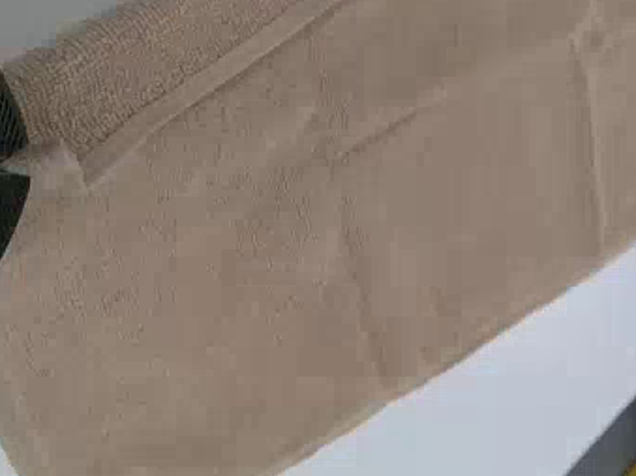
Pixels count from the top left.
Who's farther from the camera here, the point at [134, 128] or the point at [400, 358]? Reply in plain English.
For the point at [134, 128] versus the point at [400, 358], the deeper object is the point at [400, 358].
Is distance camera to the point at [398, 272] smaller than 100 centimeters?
Yes
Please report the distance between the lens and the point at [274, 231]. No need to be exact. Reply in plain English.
The camera sees the point at [274, 231] at a depth of 36 centimeters.
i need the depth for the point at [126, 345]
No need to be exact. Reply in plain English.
Along the camera's viewing axis, the point at [126, 345] is 34 centimeters out.
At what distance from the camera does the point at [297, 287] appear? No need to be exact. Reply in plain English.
The estimated depth of the point at [297, 287] from the camera is 38 centimeters.
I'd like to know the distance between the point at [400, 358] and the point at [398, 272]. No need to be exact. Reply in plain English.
The segment joining the point at [400, 358] and the point at [398, 272] has a length of 5 centimeters.
